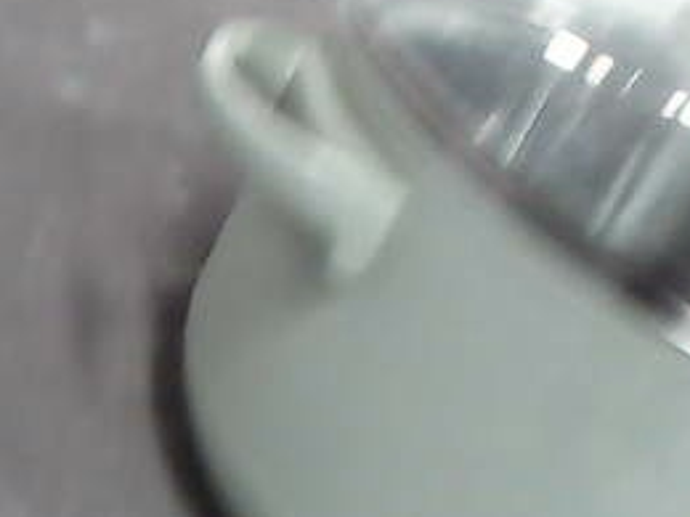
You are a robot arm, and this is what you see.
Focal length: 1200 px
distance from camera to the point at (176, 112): 0.56 m.
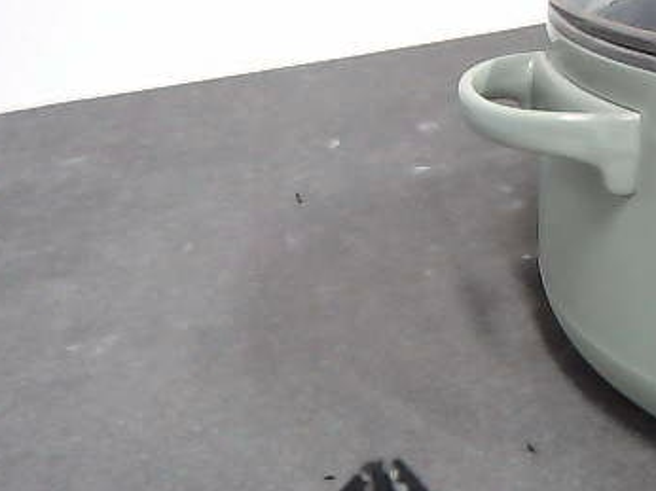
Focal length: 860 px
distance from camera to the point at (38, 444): 0.35 m.
